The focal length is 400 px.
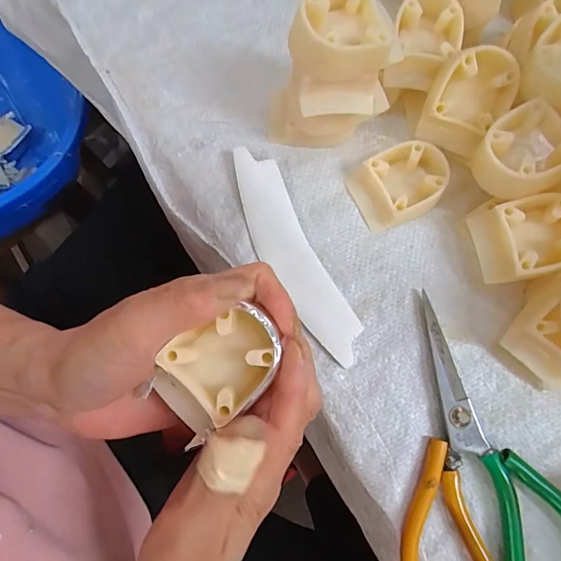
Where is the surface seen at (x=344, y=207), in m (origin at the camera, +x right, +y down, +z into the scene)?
(0.044, -0.050, 0.278)

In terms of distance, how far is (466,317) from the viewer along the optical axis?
26.1 cm

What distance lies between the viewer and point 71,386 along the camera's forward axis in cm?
17.1

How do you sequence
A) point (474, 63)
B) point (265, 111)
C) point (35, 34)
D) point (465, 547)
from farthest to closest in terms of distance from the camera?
point (35, 34), point (265, 111), point (474, 63), point (465, 547)

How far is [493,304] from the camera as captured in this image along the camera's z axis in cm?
26.5

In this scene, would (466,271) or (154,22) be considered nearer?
(466,271)

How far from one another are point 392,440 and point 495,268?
4.84 inches

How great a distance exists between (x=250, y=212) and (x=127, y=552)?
224 mm

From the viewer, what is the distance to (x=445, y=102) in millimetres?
257

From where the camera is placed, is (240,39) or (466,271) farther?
(240,39)

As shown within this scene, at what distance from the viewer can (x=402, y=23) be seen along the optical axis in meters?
0.280

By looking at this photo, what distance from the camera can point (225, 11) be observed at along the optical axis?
320 millimetres

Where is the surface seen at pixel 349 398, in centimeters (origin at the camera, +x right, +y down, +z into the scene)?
(4.2, 7.2, 24.6)

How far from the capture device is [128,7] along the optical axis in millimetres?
308

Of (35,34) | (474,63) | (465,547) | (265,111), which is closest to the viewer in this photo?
(465,547)

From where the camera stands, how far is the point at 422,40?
284mm

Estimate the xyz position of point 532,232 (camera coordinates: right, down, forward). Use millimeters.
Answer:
(156, -30, 249)

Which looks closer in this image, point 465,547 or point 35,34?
point 465,547

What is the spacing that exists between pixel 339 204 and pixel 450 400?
14.3 centimetres

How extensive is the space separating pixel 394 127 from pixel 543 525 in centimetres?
26.9

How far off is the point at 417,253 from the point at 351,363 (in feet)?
0.288

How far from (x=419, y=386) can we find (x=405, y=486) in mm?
58

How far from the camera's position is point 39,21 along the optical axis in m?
0.320
